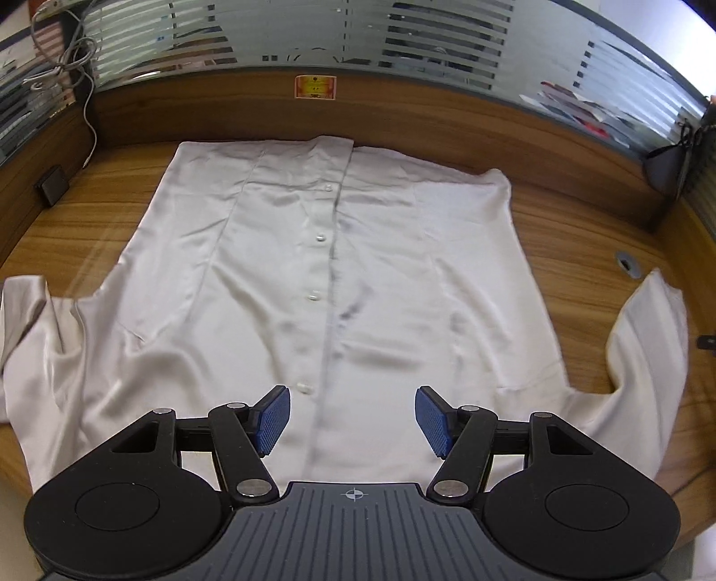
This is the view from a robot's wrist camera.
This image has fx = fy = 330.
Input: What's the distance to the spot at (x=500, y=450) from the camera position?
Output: Somewhere near 0.084 metres.
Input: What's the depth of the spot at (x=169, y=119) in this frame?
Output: Around 0.467 metres.
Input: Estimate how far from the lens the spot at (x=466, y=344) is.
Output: About 0.309 metres.
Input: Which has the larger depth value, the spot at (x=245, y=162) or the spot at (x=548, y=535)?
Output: The more distant is the spot at (x=245, y=162).
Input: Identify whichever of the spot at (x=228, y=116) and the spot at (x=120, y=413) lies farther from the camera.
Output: That would be the spot at (x=228, y=116).
